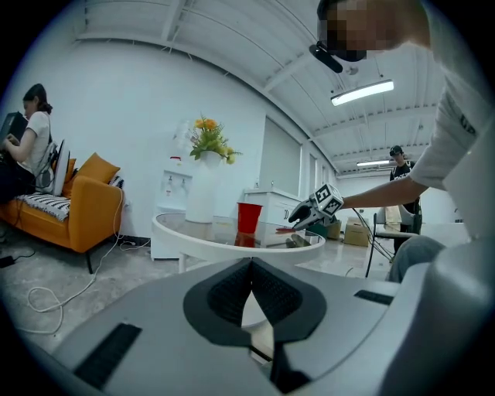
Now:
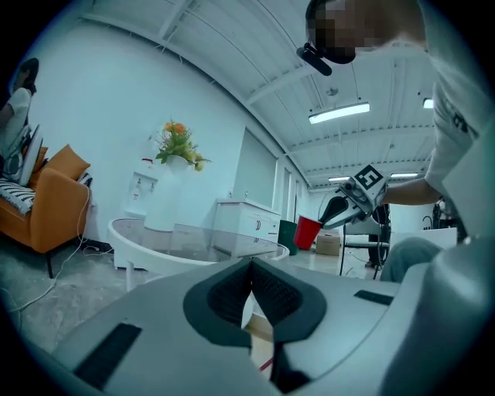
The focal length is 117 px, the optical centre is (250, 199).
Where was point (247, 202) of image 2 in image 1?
[274, 191]
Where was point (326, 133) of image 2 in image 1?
[351, 114]
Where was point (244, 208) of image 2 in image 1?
[271, 197]
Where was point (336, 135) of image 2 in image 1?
[361, 117]
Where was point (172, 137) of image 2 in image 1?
[204, 133]
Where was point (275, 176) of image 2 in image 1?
[300, 163]
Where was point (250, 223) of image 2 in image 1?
[279, 213]
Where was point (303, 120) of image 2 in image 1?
[325, 102]
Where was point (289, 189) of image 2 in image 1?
[316, 177]
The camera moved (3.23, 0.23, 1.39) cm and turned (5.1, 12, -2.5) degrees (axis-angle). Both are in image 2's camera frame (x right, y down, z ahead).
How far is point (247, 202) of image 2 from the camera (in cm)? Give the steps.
Same point in image 1: (274, 191)
Lens distortion: small
Without the rotation = (274, 191) rotated by (-5.1, -12, 2.5) degrees = (249, 202)
Disparity in x = 249 - 247 = 2 px, too small to triangulate
Estimated depth ≈ 128.3 cm
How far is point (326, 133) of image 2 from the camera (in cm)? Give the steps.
Same point in image 1: (351, 114)
Lens distortion: too large to triangulate
Estimated depth ≈ 246.9 cm
